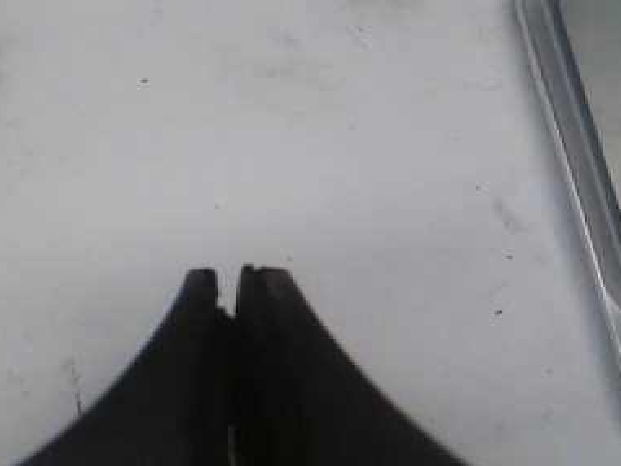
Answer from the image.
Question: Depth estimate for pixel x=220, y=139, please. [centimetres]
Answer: Approximately 33.1 centimetres.

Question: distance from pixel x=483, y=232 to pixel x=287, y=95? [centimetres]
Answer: approx 9.9 centimetres

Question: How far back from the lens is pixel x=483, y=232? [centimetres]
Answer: The depth is 34.0 centimetres.

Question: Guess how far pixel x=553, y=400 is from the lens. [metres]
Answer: I'd estimate 0.337 metres.

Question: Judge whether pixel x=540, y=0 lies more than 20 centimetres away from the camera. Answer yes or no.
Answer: Yes

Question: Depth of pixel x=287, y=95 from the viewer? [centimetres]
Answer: Estimated at 33.6 centimetres.

